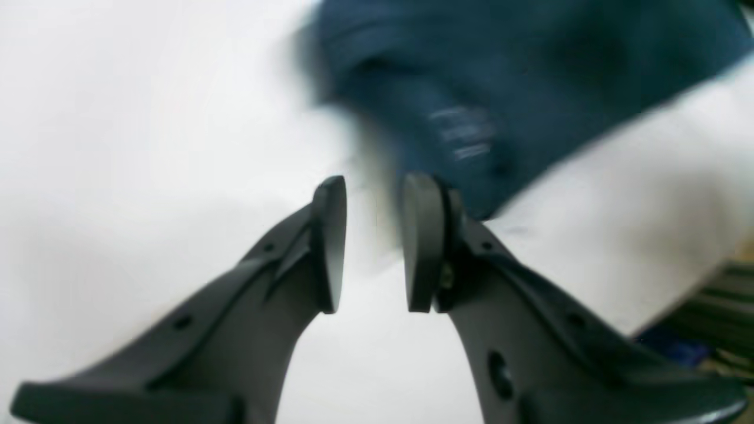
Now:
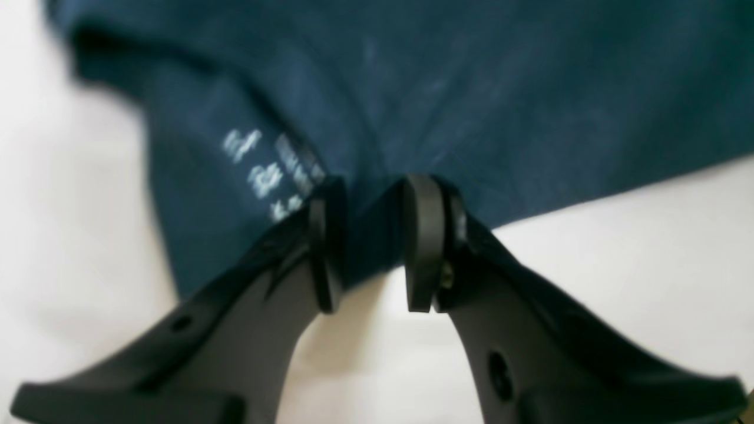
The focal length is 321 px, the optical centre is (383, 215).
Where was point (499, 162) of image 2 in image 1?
[489, 107]
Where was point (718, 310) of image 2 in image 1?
[612, 230]
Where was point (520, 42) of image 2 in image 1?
[509, 45]
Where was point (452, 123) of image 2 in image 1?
[466, 79]
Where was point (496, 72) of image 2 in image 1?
[495, 58]
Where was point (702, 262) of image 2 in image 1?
[603, 196]
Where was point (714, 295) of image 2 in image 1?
[610, 219]
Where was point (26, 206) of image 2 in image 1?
[162, 71]
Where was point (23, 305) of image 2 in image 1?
[123, 144]
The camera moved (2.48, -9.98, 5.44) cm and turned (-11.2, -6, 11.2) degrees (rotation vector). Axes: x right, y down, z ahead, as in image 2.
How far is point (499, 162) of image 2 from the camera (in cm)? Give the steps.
Same point in image 1: (489, 107)
Lens distortion: small
Corrected for the turn = (489, 107) rotated by (11.2, 6, -11.2) degrees = (507, -1)
Parallax in y = -1 - 162 = -163 px
Pixels from centre = -1 - 215 = -216 px
Depth = (focal length × move down - pixels from centre × move ahead) / parallax = (321 × (-9.98) - (-216) × 5.44) / (-163) = (-3203.58 - (-1175.04)) / (-163) = -2028.54 / (-163) = 12.4 cm
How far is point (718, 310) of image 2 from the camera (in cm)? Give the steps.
Same point in image 1: (612, 230)
Lens distortion: too large to triangulate
Depth ≈ 13.2 cm
